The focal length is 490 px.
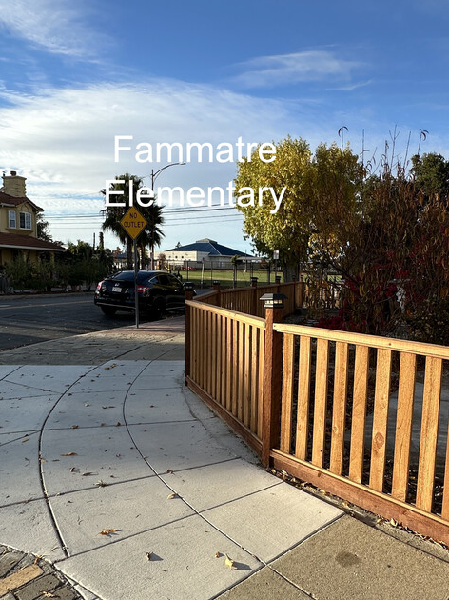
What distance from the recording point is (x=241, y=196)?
2941cm

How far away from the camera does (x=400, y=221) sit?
6.96 metres

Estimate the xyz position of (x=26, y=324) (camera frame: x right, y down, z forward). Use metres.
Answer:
(-5.43, 0.68, 13.85)

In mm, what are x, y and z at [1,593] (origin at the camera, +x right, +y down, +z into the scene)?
(-1063, 1401, 2340)

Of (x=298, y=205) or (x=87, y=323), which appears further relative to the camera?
(x=87, y=323)

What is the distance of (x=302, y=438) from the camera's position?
359cm

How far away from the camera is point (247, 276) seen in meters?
59.6

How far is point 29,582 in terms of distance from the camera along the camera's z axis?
242 cm

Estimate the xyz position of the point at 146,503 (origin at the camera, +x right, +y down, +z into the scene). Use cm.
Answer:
(-51, 134, 323)

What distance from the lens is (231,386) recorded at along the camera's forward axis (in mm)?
4721

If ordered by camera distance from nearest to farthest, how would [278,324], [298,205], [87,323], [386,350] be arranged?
[386,350] → [278,324] → [298,205] → [87,323]

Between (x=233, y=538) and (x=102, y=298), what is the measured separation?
14.1 m

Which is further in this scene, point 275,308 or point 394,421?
point 394,421

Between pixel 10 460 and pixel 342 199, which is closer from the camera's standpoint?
pixel 10 460

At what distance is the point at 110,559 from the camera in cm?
261

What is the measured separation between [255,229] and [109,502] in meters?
27.7

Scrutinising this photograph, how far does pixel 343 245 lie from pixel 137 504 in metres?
5.27

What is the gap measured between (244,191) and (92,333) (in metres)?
19.2

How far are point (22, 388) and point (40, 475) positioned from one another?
3044mm

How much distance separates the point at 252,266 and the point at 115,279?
182 ft

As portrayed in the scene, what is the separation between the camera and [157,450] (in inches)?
163

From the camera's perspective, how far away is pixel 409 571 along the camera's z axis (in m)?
2.45

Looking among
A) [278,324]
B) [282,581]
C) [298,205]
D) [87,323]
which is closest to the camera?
[282,581]
